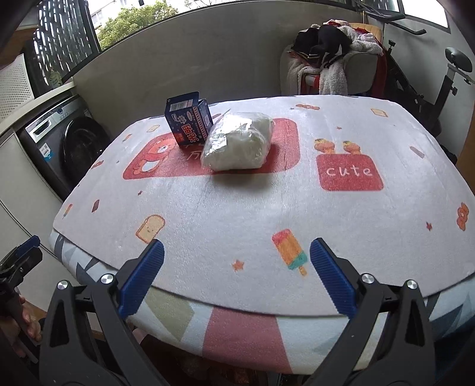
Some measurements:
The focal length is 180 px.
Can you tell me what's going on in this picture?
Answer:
A gripper's black fingers point toward a table holding a crumpled white plastic bag and a dark blue striped box, with clothes piled on a chair behind it.
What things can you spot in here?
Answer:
table, patterned tablecloth, white plastic bag, dark blue box, pile of clothes, black gripper fingers
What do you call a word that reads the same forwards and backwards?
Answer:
a palindrome
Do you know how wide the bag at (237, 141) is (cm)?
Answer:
About 9.1 cm.
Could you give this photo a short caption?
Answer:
A robot gripper reaches over a table with a cheerful summery tablecloth.
